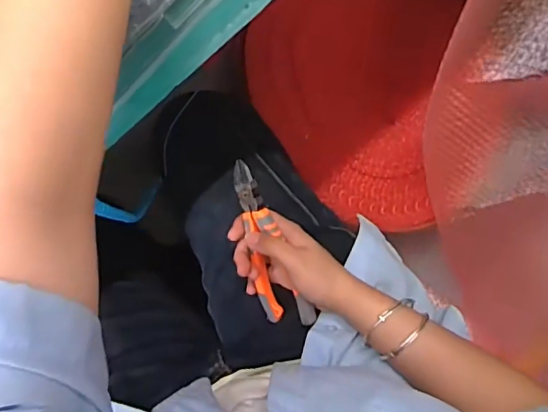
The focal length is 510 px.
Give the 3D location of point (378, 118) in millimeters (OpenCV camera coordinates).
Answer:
(168, -139, 820)

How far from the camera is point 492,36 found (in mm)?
579

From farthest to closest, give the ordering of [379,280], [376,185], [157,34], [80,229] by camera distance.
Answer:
1. [376,185]
2. [379,280]
3. [157,34]
4. [80,229]

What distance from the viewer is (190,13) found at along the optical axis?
1.147 ft

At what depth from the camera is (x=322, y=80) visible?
0.828 metres

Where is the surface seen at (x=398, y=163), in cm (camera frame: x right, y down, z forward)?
(19.6, -6.7, 81.0)

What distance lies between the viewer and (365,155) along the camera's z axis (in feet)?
2.690

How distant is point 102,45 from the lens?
24.5cm

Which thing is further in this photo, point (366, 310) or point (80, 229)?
point (366, 310)

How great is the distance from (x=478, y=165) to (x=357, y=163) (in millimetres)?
183

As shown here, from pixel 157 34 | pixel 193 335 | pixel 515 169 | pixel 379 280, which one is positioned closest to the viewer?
pixel 157 34

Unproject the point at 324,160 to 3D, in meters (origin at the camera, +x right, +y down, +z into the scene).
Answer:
(0.081, -0.073, 0.829)

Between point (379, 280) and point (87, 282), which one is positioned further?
point (379, 280)

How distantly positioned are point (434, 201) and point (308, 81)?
0.277m

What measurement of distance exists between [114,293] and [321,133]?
429mm

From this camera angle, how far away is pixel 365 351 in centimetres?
46.3

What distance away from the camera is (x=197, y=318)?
0.580 metres

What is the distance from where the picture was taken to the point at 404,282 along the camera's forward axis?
519 millimetres

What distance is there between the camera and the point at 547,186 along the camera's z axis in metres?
0.730

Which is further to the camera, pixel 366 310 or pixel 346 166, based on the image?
pixel 346 166

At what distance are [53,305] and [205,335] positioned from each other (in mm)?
366

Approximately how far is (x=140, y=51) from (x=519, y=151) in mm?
565

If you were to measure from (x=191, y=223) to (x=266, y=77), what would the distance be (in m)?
0.364
